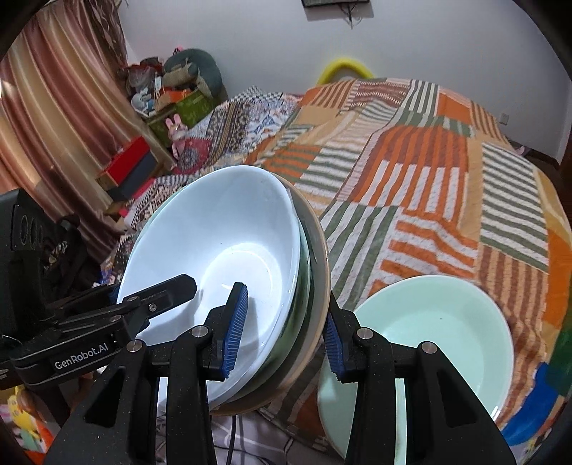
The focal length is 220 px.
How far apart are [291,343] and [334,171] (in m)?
0.313

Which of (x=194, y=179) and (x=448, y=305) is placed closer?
(x=448, y=305)

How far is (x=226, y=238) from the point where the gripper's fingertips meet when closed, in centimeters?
5.9

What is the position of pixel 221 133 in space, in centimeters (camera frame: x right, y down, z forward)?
(-24.6, -44.1, 83.8)

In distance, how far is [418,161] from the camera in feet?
0.944

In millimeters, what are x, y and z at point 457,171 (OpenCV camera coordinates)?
(258, -97, 232)

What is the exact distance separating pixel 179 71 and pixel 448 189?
177.8 centimetres

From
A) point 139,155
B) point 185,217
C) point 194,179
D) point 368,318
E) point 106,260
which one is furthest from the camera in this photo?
point 139,155

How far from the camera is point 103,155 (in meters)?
1.098

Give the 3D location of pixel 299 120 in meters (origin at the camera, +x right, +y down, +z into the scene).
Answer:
(0.060, -0.354, 0.595)

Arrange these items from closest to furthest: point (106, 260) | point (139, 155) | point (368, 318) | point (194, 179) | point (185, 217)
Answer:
point (185, 217)
point (368, 318)
point (194, 179)
point (106, 260)
point (139, 155)

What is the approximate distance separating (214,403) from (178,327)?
0.077m

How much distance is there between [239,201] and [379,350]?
115mm

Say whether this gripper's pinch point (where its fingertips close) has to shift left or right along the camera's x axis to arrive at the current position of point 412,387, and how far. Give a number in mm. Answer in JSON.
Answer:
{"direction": "right", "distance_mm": 47}

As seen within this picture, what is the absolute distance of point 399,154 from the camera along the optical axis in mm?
312

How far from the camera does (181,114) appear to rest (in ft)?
3.951

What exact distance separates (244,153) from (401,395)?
31.70 inches

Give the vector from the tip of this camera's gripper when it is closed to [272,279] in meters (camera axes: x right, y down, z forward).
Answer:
(-0.006, -0.012, 0.001)

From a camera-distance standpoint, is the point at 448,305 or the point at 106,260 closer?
the point at 448,305

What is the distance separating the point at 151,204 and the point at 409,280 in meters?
0.787

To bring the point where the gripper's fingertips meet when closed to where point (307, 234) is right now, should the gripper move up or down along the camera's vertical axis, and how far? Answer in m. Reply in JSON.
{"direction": "up", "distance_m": 0.038}

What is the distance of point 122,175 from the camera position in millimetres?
765

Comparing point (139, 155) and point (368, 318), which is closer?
point (368, 318)

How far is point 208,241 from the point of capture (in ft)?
0.519

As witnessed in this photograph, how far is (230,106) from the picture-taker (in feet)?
2.701

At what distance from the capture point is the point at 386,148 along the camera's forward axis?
13.02 inches

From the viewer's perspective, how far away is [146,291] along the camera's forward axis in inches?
4.47
